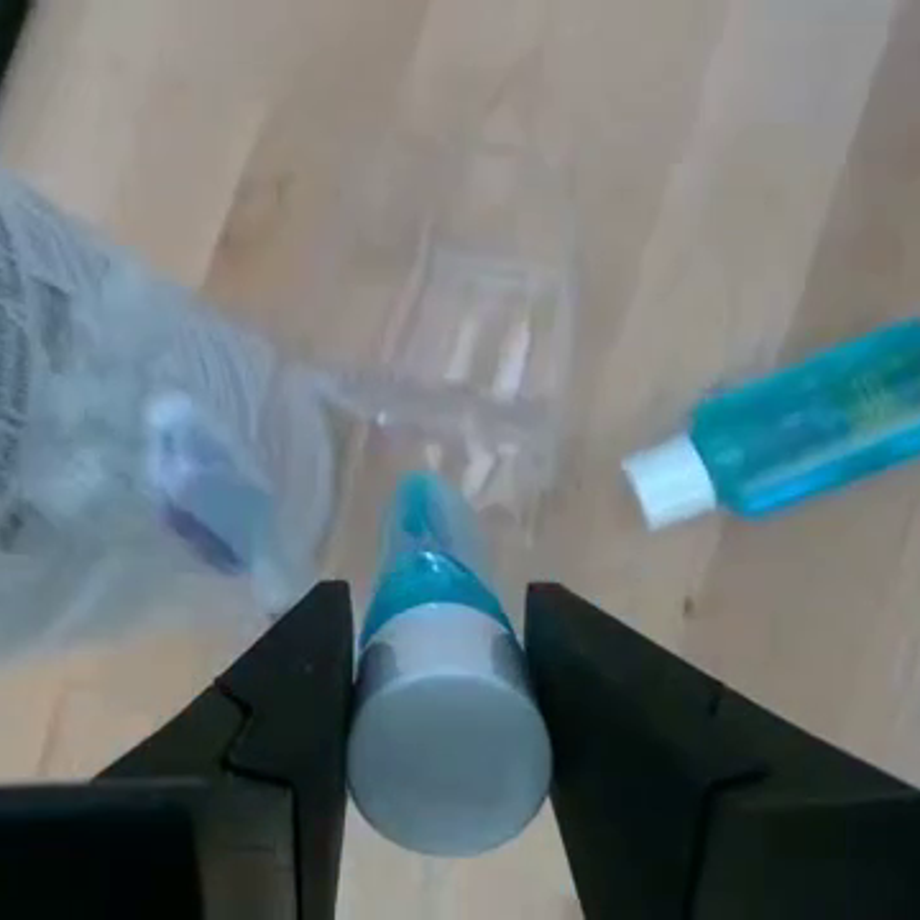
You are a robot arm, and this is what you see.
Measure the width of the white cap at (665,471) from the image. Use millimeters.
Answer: 19 mm
